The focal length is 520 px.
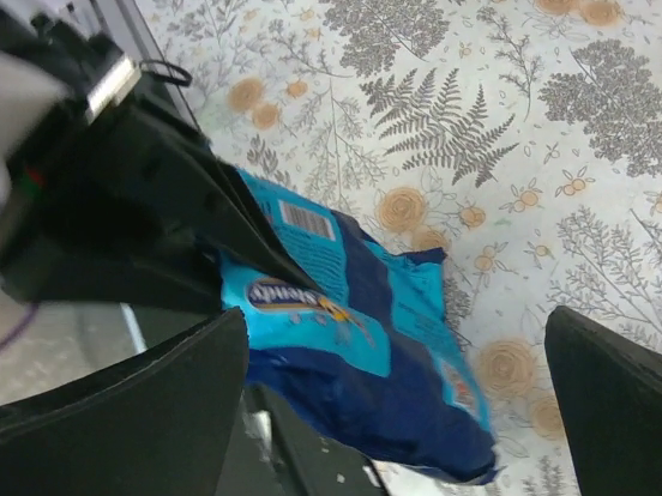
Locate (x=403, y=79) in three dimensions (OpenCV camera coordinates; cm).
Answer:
(6.5, -15.0, 45.8)

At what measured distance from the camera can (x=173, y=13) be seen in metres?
0.615

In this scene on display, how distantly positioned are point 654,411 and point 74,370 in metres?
0.475

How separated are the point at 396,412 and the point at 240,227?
10.0 cm

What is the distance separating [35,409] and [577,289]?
32.9 cm

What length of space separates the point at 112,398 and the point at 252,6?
0.563 m

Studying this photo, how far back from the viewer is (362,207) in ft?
1.389

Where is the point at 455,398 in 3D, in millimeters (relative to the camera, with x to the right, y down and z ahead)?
(60, 73, 246)

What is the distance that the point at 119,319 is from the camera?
46.8 centimetres

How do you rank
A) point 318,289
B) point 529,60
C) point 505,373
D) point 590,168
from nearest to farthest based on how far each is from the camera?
point 318,289 → point 505,373 → point 590,168 → point 529,60

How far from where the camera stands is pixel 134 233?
0.650 ft

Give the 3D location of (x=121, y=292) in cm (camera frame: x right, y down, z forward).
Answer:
(-7.0, 1.5, 18.5)

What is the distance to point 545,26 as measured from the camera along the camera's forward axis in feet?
1.390

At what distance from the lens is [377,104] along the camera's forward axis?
45.8cm

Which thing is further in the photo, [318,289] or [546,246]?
[546,246]

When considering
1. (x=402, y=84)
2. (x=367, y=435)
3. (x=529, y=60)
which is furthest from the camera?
(x=402, y=84)

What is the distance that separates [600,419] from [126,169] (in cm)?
14.1

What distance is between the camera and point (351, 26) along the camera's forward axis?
0.506 metres

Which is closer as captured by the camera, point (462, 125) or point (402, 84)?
point (462, 125)

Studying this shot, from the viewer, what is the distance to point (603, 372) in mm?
98

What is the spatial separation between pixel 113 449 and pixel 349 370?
12.8 centimetres

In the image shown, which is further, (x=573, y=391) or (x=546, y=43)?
(x=546, y=43)

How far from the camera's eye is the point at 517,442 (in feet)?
1.030
